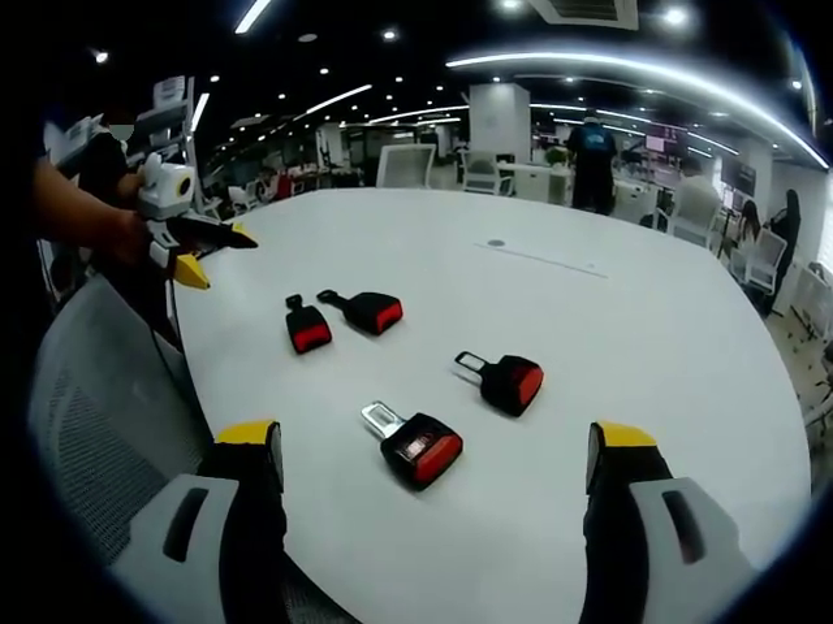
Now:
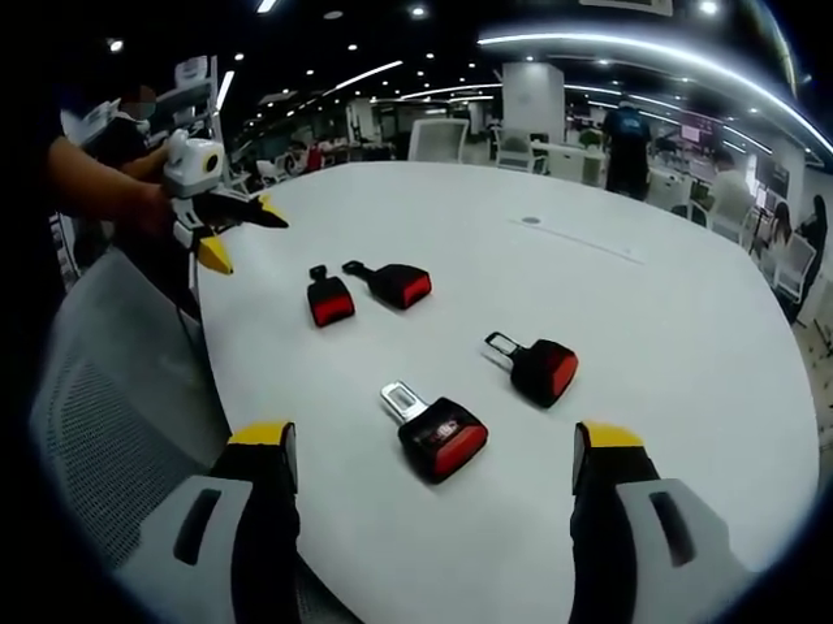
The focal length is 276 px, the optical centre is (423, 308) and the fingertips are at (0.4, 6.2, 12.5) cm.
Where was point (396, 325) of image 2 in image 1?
[371, 350]
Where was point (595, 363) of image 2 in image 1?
[561, 373]
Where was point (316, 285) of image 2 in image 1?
[294, 314]
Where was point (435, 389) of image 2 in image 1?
[411, 407]
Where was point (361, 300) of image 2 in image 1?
[337, 328]
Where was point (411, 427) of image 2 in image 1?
[392, 441]
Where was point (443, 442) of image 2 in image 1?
[422, 452]
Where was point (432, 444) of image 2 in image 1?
[413, 454]
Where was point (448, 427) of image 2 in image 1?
[426, 438]
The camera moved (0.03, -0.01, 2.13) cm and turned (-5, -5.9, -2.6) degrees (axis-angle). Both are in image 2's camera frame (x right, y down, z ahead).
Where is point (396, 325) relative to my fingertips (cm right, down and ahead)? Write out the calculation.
Match in image 1: (371, 350)
Lens distortion: small
Corrected for the turn = (371, 350) rotated by (5, 5.9, 2.6) degrees = (399, 323)
Parallax in x = 399 − 396 = 3 px, too small to triangulate
Depth by eye ≈ 30.6 cm
Right of the camera = (x − centre x) × depth / focal length = (396 − 423) × 30.6 / 276 = -3.0 cm
Down from the camera = (y − centre y) × depth / focal length = (325 − 308) × 30.6 / 276 = 1.9 cm
From the fingertips = (right, down, depth) − fingertips = (-3.0, 1.9, 30.6) − (0.4, 6.2, 12.5) = (-3.4, -4.3, 18.1) cm
Is that point where the fingertips would close? no
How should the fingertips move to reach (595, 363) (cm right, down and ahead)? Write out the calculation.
Match in image 1: (561, 373)
Lens distortion: too large to triangulate
Depth by eye ≈ 23.3 cm
Right of the camera ≈ 17.2 cm
Down from the camera ≈ 5.5 cm
From the fingertips = (right, down, depth) − fingertips = (17.2, 5.5, 23.3) − (0.4, 6.2, 12.5) = (16.8, -0.7, 10.8) cm
Is that point where the fingertips would close? no
